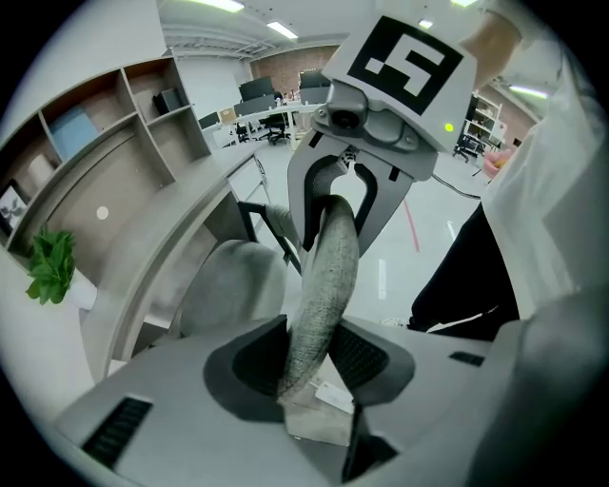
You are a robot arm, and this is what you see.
**Need depth of the point at (342, 320) from the camera. Answer in centimeters. Leave out the unit.**
9.6

**Depth estimate for the point at (306, 177), please. Answer in centimeters. Leave out the unit.**
11.7

**So how far away from us is the point at (383, 165) in this picture? Answer in centimeters. Leave out the unit.**
9.3

**Based on this photo, what's the distance between the point at (342, 320) and the point at (249, 119)? Answer in centimeters. Leave out the unit.**
312.5

